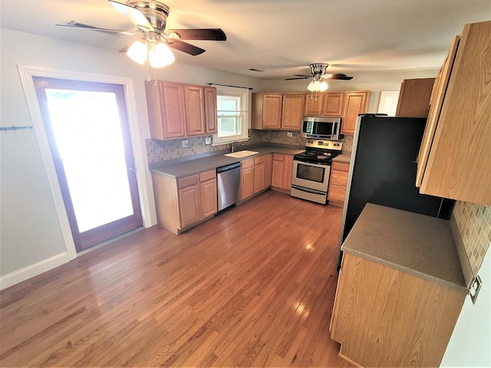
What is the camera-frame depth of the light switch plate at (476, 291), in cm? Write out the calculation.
Edges: (479, 276), (471, 300)
True size across the view ≈ 12.0 cm
Apparent size = √((479 - 471)² + (300 - 276)²) = 25 px
Focal length ≈ 220 px
Depth = focal length · true size / apparent size = 220 · 12.0 / 25 = 105.6 cm
